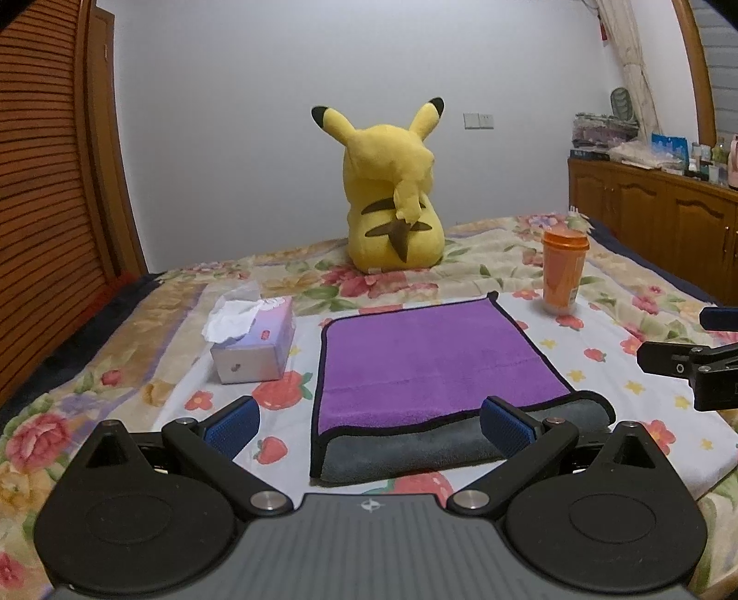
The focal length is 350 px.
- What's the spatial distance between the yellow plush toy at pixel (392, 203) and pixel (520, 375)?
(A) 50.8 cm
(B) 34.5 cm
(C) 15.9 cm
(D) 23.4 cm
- A
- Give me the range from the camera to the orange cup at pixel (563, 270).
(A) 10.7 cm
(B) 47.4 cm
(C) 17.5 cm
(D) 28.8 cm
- B
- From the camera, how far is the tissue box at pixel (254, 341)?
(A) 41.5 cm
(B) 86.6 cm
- A
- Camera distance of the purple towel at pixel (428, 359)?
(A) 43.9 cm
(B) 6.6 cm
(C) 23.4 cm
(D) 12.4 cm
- A
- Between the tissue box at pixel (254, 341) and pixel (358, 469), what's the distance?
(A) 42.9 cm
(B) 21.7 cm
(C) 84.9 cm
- B
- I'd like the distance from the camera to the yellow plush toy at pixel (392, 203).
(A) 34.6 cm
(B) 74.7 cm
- B
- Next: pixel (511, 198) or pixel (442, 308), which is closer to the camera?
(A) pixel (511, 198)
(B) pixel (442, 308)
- B
